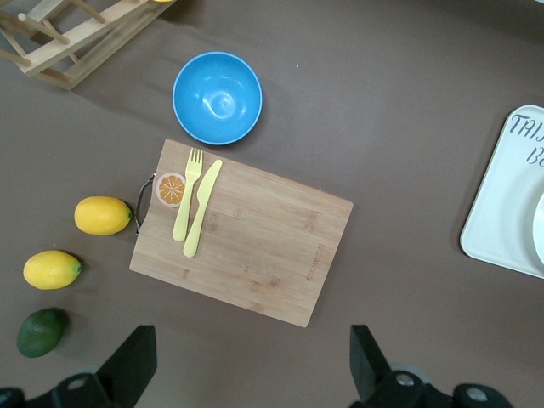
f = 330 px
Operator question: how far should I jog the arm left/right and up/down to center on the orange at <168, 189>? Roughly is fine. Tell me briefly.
Move 167 millimeters left and 59 millimeters up.
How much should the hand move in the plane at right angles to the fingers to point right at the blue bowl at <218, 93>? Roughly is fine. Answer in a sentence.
Move 81 millimeters left and 211 millimeters up to align with the blue bowl at <218, 93>.
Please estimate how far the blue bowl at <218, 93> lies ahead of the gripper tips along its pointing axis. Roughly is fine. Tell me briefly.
About 380 millimeters, forward only.
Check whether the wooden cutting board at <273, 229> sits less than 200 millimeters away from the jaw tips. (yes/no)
No
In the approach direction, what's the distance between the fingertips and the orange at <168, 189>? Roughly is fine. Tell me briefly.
Around 389 millimeters to go.
